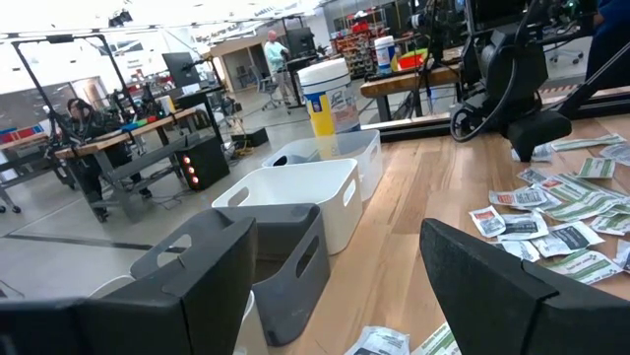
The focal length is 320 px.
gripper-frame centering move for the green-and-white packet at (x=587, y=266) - 24.0 centimeters to the right and 11.9 centimeters down
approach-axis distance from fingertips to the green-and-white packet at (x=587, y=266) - 15.1 centimeters
